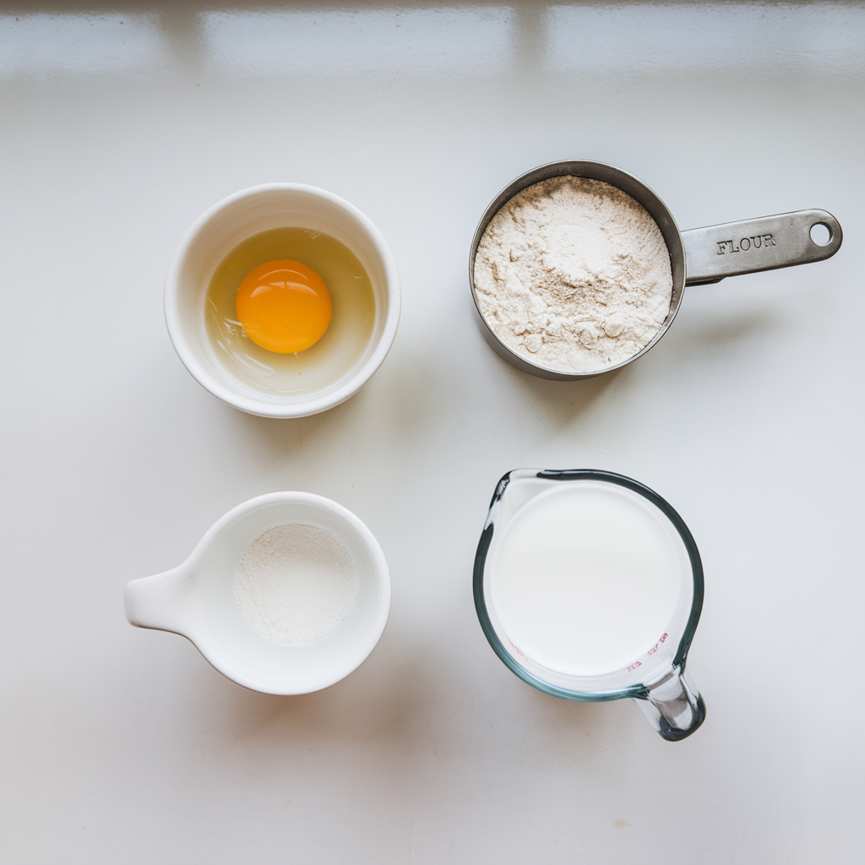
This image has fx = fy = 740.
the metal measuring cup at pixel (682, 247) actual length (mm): 152
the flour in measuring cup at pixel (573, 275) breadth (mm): 80
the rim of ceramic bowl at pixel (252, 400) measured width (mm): 87
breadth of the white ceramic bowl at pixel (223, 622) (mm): 76
